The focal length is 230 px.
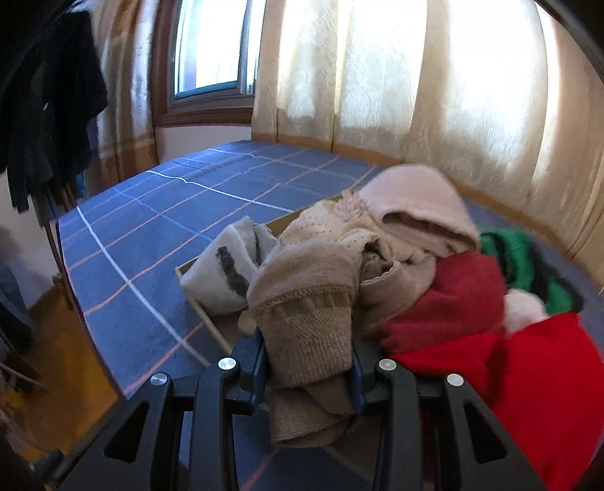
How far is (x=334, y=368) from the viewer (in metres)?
0.080

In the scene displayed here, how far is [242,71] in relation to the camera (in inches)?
23.43

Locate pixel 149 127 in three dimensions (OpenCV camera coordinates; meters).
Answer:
(-0.825, -0.704, 0.877)

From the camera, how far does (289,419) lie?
79 mm

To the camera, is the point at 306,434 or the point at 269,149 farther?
the point at 269,149

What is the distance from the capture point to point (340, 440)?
9.5cm

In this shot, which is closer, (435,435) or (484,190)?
(435,435)

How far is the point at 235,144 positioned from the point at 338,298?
62.7cm

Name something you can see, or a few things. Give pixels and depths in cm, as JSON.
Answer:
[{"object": "beige knit garment", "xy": [305, 302], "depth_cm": 8.8}, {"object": "tray", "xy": [196, 302], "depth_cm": 12.7}, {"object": "worktop", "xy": [150, 234], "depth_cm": 22.2}]

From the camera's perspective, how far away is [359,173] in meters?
0.429

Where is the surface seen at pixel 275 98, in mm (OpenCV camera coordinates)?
(-79, -437, 516)

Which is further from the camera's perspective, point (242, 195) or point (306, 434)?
point (242, 195)

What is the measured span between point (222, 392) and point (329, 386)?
43 mm

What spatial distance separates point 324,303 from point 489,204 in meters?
0.523

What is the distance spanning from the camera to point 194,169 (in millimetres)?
396

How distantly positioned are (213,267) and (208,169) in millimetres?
346

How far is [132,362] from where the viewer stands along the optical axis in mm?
112

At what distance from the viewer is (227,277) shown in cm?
13.2
